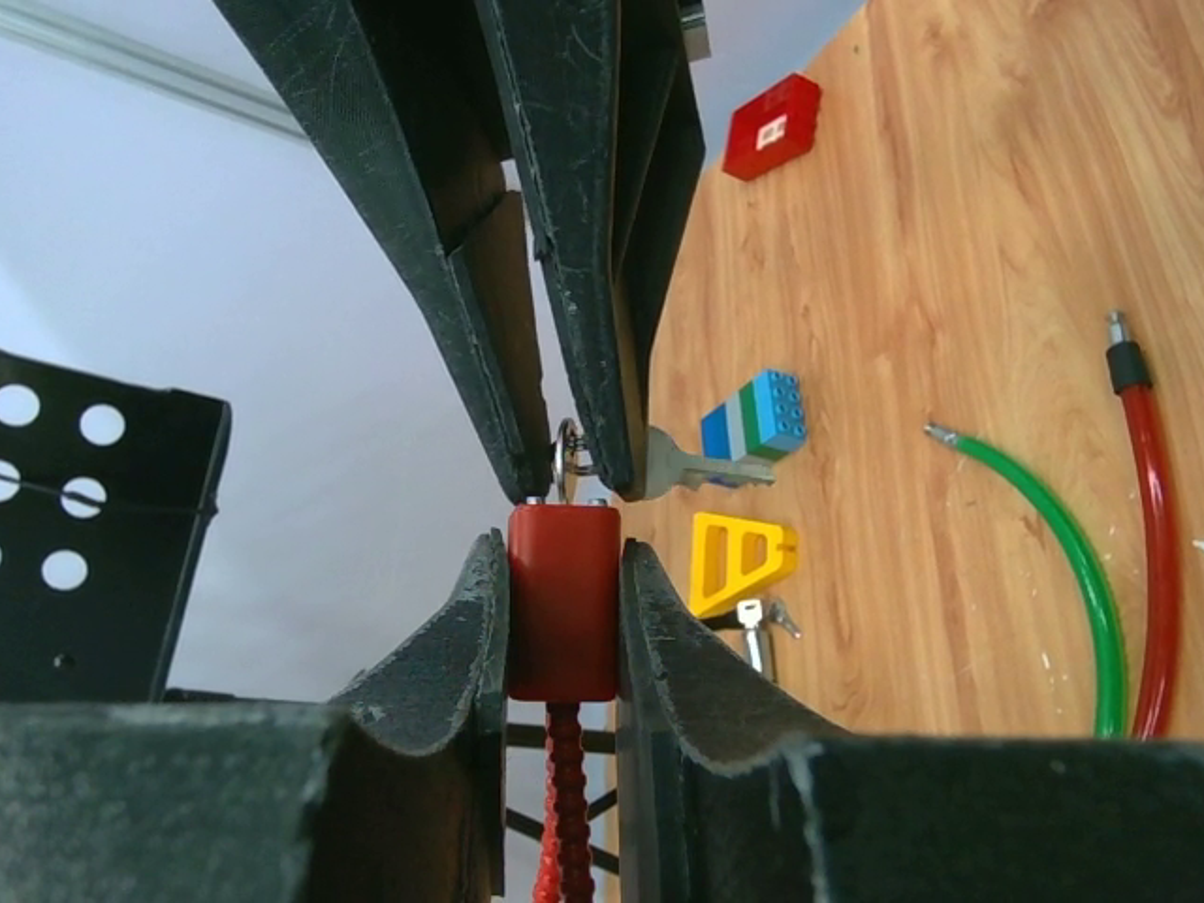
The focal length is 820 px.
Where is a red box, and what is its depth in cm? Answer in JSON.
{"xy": [774, 121], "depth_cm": 76.5}
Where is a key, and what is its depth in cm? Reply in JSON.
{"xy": [674, 469], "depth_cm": 14.9}
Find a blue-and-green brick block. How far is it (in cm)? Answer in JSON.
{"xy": [751, 431], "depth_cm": 67.6}
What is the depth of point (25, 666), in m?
0.454
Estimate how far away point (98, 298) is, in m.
0.778
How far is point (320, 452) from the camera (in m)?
0.830
